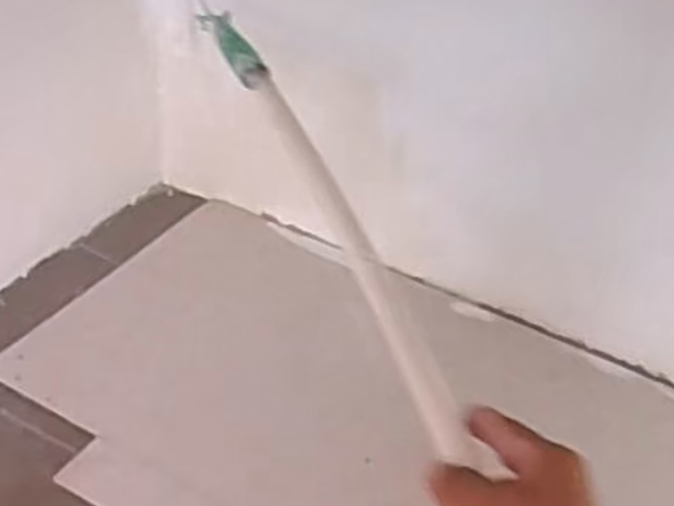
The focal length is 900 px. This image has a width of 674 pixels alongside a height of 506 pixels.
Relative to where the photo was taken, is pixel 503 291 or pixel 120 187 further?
pixel 120 187

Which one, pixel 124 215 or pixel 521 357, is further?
pixel 124 215

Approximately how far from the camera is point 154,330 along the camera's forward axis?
3.405 feet

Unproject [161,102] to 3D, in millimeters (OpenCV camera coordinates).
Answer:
(-232, -198, 1212)

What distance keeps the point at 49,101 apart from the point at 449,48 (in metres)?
0.488

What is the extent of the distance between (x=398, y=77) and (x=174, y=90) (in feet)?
1.057

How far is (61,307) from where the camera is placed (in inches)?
42.75

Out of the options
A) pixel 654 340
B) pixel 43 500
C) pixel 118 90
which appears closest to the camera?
pixel 43 500

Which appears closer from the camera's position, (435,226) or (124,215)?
(435,226)

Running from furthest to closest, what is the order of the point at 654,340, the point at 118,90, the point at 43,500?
the point at 118,90 → the point at 654,340 → the point at 43,500

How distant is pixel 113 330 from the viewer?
104.0 centimetres

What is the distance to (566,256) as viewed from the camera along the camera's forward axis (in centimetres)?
101.9

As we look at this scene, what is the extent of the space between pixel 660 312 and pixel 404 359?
540mm

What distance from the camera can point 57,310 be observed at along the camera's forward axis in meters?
1.079

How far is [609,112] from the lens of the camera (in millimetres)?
931

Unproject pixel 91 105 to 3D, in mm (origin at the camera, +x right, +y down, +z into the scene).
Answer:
(-310, -186, 1159)

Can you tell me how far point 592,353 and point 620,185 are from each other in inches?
7.93

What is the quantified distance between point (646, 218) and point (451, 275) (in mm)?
252

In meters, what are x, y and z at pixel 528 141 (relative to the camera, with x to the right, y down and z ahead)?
(0.212, -0.124, 0.997)

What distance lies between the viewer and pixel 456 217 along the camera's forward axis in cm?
107.1

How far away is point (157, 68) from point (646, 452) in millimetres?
759

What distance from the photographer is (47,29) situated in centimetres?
109.2

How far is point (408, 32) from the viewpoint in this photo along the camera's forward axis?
1011 millimetres
